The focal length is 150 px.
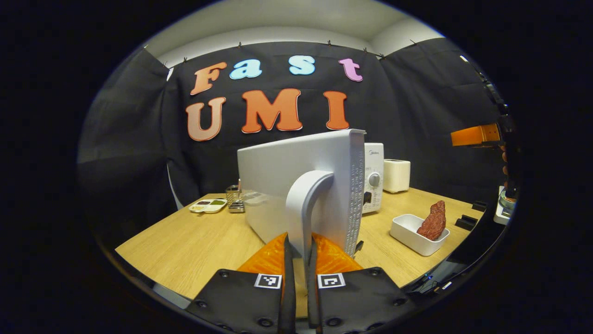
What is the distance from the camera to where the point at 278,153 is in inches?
7.10

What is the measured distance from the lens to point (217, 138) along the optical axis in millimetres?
834

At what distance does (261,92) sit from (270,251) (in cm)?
97.1

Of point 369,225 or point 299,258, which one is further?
point 369,225

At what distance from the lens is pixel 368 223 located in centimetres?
36.7

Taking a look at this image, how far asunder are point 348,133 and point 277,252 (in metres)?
0.118

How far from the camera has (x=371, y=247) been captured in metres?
0.250

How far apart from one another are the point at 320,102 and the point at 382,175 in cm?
69.3

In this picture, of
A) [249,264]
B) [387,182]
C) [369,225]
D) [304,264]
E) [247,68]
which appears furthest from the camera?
[247,68]

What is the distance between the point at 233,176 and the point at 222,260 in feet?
2.372

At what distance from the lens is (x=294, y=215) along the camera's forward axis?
4.16 inches

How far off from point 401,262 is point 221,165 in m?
1.010

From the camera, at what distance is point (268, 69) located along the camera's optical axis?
80.8 centimetres

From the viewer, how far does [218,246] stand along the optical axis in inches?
11.17

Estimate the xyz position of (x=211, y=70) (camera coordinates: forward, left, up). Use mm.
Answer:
(753, 659, 864)

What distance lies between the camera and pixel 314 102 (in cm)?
85.4

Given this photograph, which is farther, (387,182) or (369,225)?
(387,182)

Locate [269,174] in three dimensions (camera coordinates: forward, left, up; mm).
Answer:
(206, 38, -9)

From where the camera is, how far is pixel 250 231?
1.251 ft

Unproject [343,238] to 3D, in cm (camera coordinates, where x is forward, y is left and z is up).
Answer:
(12.0, -4.4, -7.4)

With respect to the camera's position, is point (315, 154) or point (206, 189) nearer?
point (315, 154)

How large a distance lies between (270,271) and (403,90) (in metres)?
1.407

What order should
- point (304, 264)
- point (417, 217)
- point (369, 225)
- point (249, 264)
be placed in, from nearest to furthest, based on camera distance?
1. point (249, 264)
2. point (304, 264)
3. point (417, 217)
4. point (369, 225)
